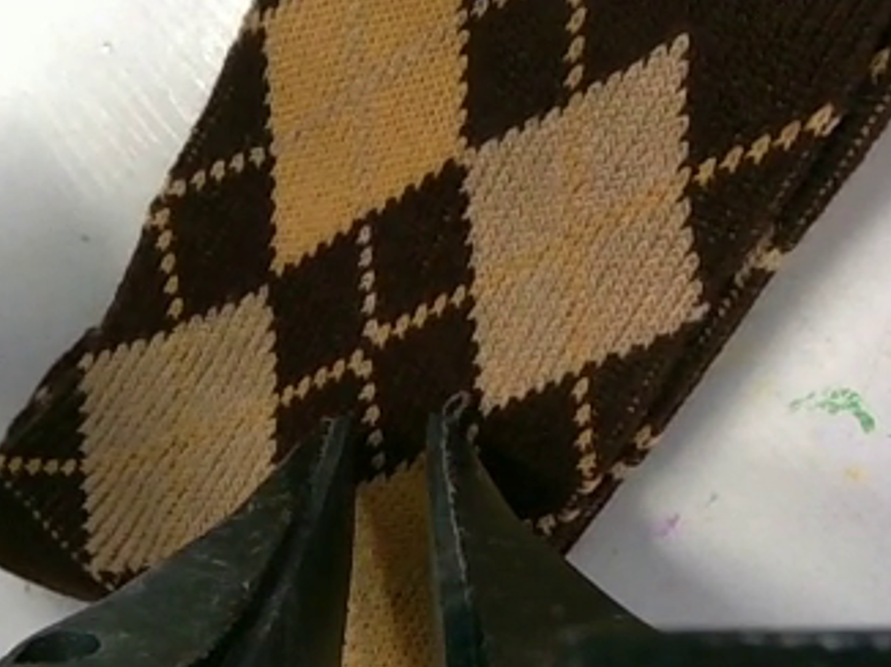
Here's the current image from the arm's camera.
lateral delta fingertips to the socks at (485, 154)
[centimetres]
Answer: It comes to 1.3 centimetres right.
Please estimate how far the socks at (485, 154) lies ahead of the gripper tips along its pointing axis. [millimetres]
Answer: Roughly 23 millimetres.
